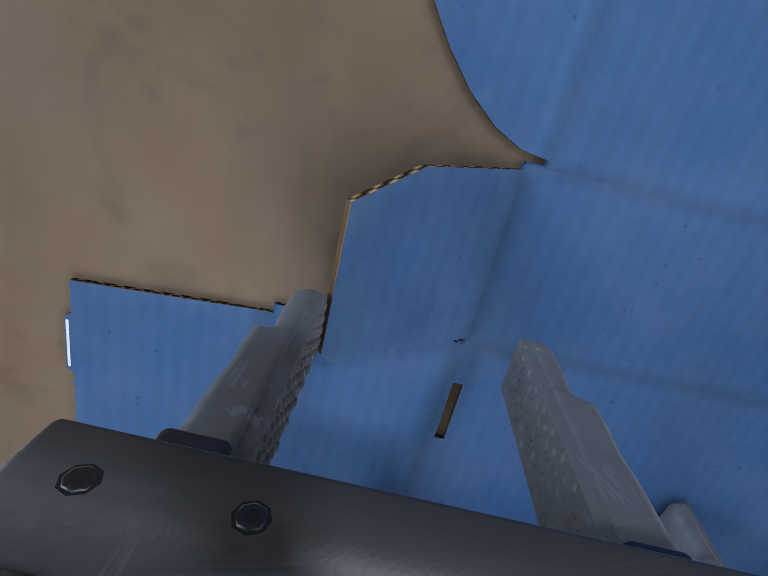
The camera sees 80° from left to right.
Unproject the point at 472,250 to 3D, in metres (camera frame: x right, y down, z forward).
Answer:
(0.033, -0.014, 0.173)

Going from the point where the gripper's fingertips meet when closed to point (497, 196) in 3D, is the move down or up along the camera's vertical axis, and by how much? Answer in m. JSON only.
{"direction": "up", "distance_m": 0.051}

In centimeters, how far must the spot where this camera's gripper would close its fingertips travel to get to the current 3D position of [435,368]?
5.7

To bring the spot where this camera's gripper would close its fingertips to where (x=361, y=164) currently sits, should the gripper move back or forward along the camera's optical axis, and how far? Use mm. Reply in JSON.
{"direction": "forward", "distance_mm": 20}

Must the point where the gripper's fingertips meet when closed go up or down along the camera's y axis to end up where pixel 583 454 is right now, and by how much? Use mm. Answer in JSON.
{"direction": "down", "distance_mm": 18}

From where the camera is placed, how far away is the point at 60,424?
2.41 inches

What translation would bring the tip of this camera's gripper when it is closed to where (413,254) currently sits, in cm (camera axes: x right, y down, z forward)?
(-0.1, -2.9, 0.5)

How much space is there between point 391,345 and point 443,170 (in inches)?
2.59

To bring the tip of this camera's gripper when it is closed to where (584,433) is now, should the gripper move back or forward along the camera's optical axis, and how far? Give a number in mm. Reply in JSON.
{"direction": "back", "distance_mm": 45}

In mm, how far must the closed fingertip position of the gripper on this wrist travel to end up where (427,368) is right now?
56

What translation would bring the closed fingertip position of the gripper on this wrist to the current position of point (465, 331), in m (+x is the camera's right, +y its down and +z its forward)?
(0.024, 0.001, 0.043)

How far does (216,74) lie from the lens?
158 millimetres

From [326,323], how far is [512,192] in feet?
0.276

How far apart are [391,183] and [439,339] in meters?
0.074

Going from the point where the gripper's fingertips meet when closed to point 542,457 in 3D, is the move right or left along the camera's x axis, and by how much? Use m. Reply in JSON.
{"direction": "right", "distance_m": 0.028}

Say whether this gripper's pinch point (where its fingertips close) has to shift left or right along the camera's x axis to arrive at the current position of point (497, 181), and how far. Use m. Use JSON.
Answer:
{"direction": "right", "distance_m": 0.030}

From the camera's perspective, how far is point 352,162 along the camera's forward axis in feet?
0.560

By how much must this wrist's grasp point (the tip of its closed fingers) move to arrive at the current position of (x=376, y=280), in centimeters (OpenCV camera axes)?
(-1.3, -2.0, 0.1)

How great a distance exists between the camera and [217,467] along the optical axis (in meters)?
0.060

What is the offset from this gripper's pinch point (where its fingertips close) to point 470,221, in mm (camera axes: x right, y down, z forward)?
(20, -41, 14)
